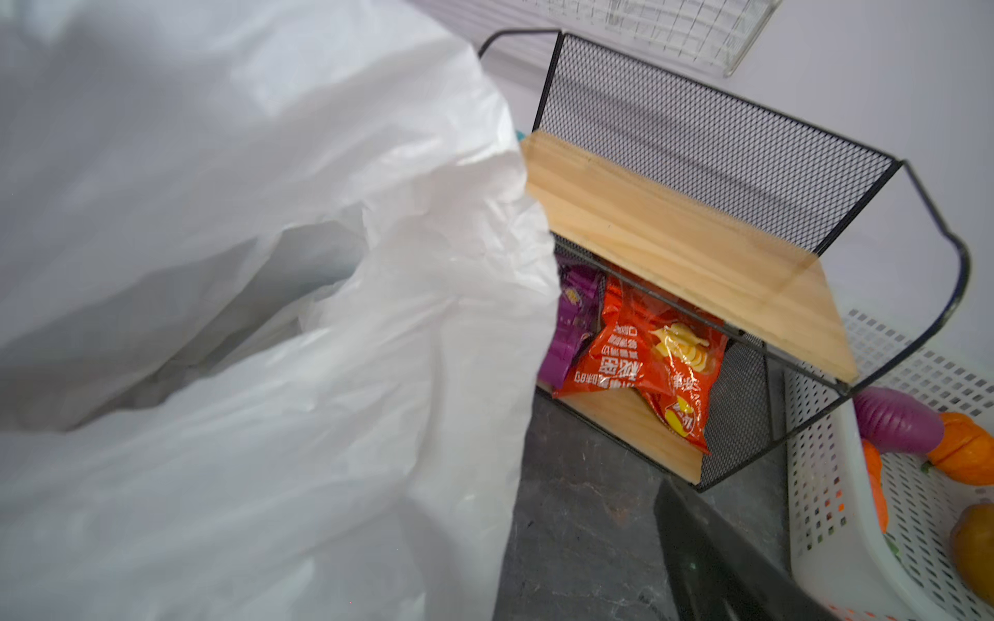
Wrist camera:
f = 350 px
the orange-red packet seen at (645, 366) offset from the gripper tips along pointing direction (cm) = 19
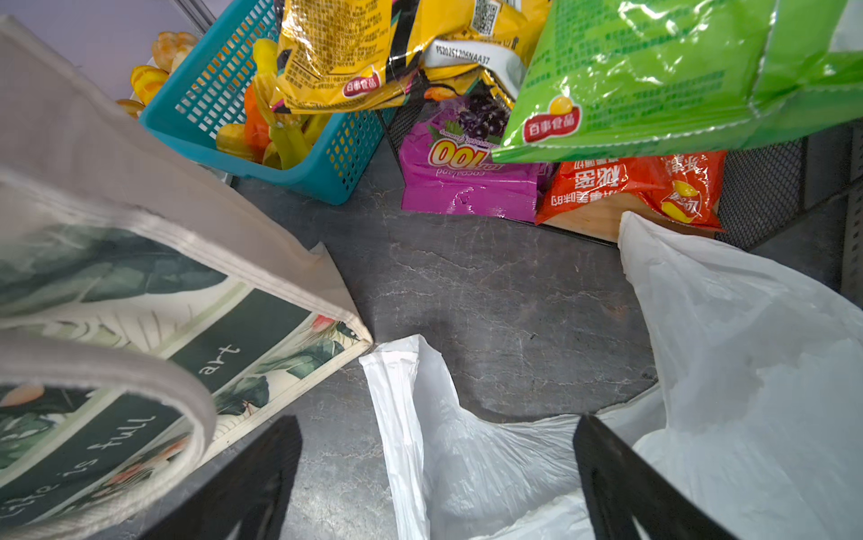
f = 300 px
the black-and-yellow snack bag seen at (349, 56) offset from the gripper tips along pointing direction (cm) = 13
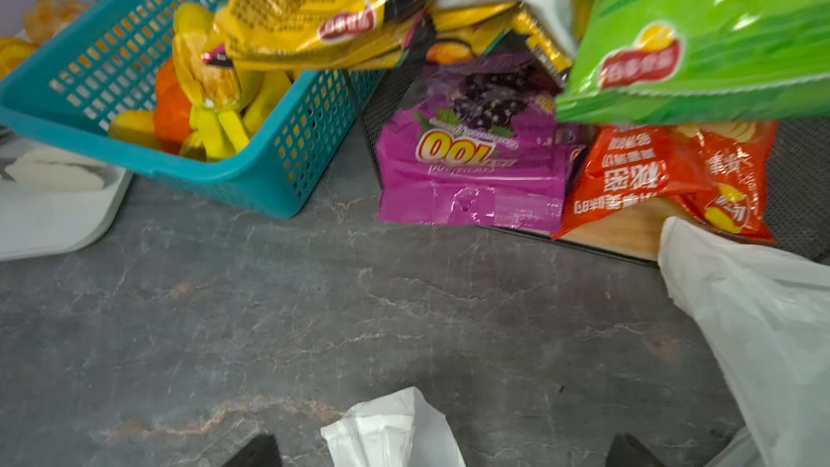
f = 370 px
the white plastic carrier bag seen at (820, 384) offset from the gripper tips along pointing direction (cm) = 8
